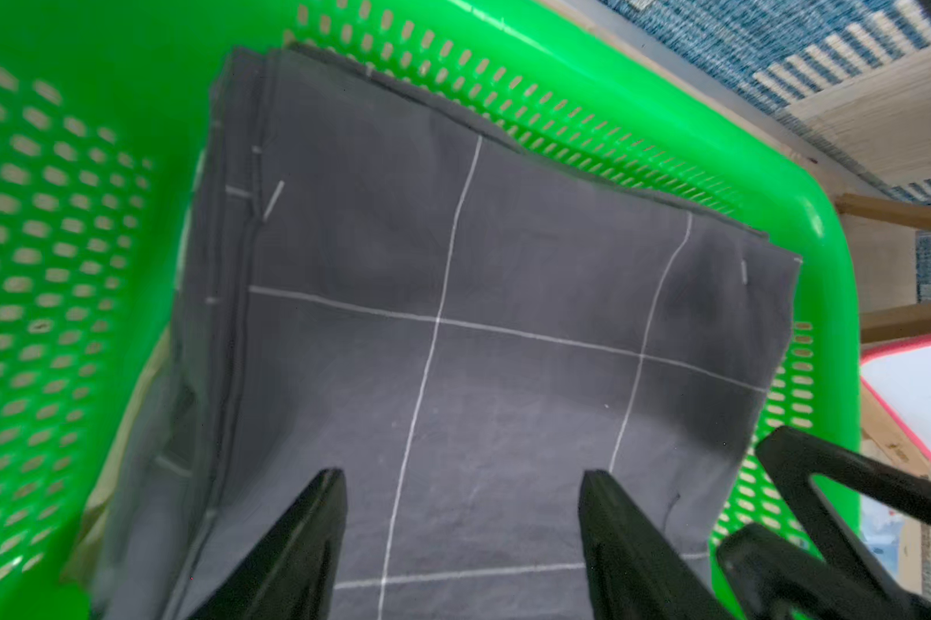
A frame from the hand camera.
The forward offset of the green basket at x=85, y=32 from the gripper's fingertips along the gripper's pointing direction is 45 mm.
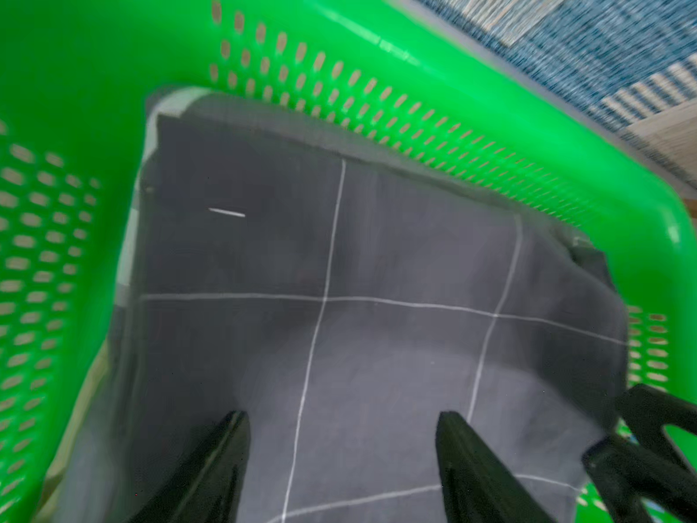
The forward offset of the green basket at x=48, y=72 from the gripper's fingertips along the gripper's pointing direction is 38 mm.
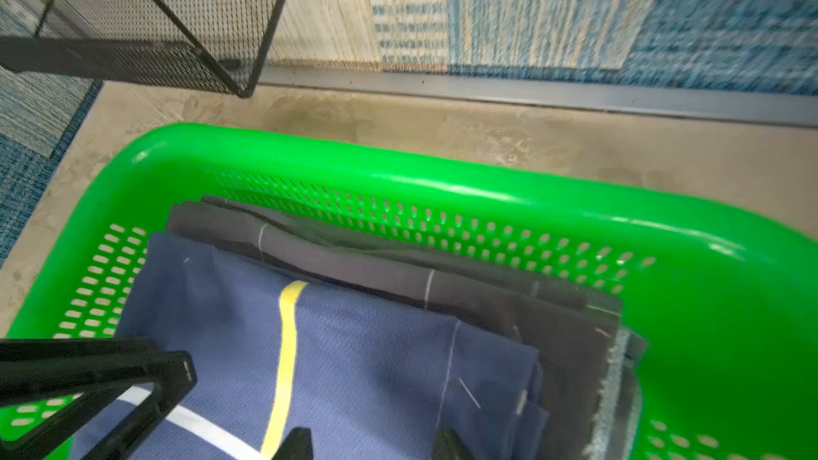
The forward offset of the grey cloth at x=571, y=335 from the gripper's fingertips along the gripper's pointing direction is 28 mm.
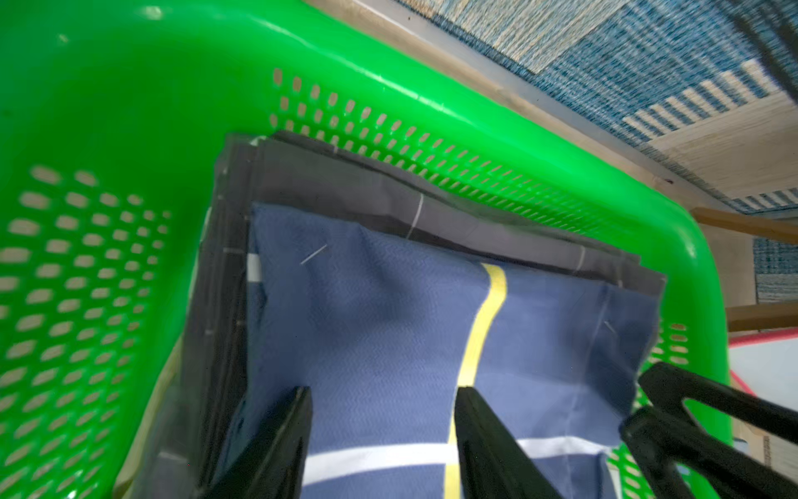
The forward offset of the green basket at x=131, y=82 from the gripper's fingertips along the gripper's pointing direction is 36 mm.
